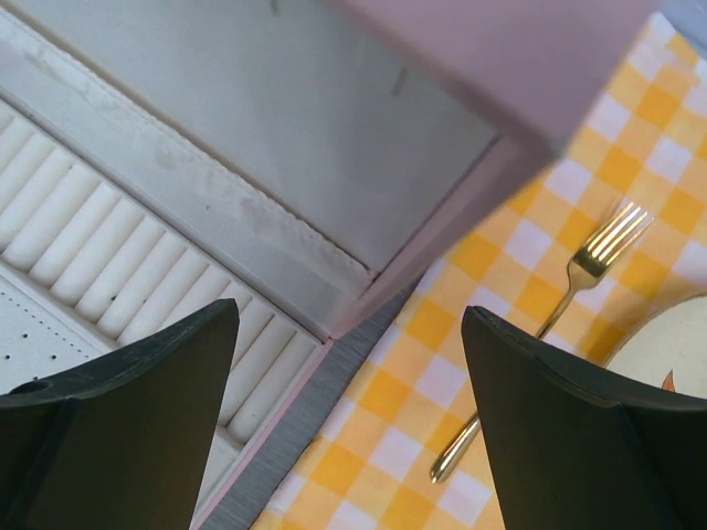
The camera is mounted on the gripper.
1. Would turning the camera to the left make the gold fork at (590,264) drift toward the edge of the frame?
yes
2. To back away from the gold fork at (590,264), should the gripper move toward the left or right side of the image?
left
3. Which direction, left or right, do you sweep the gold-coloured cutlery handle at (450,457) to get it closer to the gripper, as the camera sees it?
left
